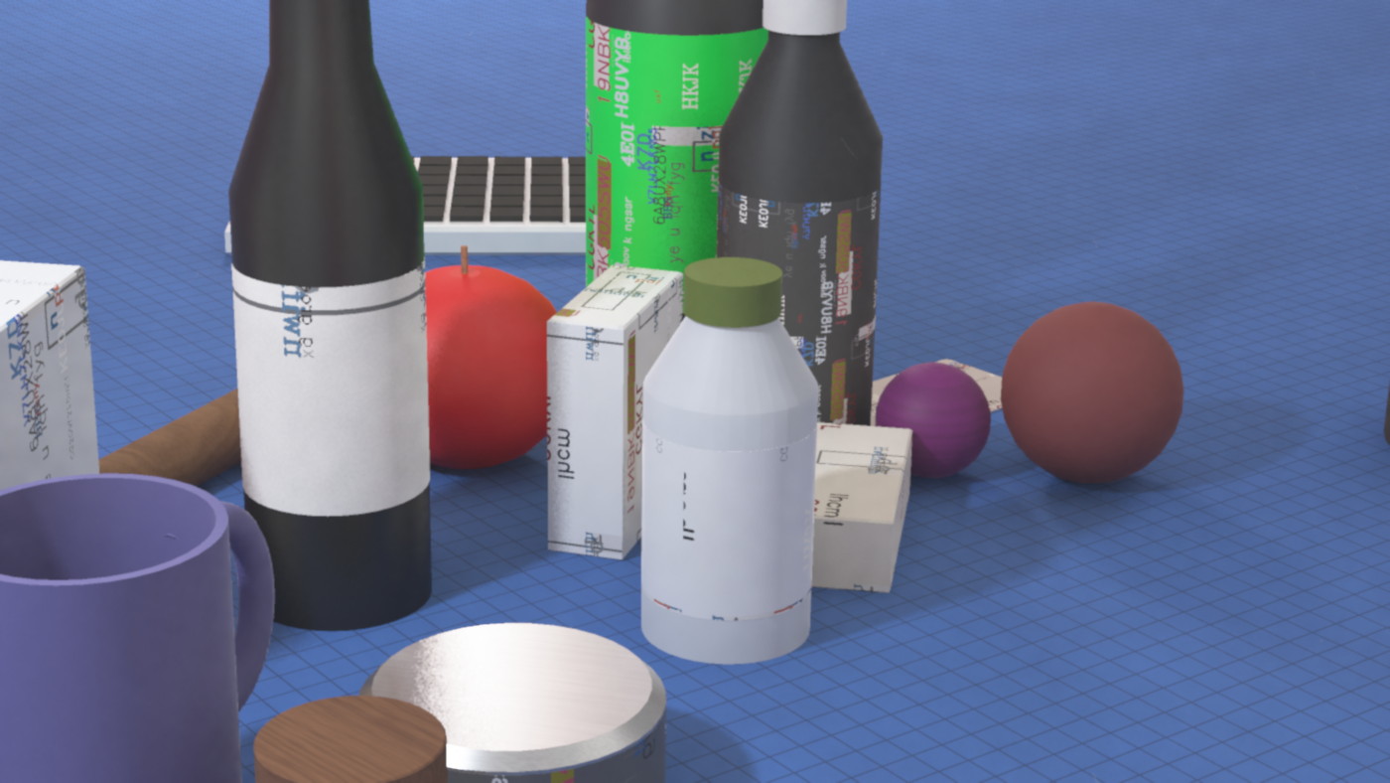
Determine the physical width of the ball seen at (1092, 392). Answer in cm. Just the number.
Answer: 6.5
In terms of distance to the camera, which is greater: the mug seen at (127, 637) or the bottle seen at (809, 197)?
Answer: bottle
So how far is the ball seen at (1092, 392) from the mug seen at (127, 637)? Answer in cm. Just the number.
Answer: 39.9
